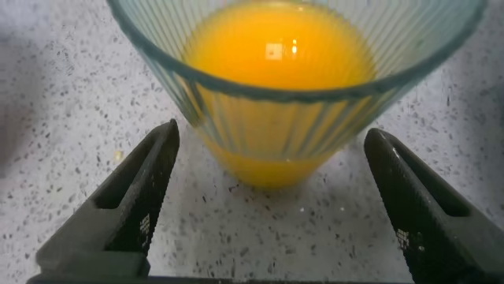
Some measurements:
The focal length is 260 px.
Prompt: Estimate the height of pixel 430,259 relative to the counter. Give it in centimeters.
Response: 5.9 cm

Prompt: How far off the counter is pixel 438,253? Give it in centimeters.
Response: 6.3 cm

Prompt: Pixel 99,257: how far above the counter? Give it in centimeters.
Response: 7.4 cm

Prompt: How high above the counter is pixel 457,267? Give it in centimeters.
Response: 6.9 cm

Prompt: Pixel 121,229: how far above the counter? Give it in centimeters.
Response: 6.8 cm

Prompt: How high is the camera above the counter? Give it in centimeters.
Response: 14.5 cm

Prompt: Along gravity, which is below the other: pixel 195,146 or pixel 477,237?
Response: pixel 195,146

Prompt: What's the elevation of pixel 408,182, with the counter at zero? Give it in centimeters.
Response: 5.7 cm

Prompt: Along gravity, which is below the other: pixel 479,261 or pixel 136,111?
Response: pixel 136,111

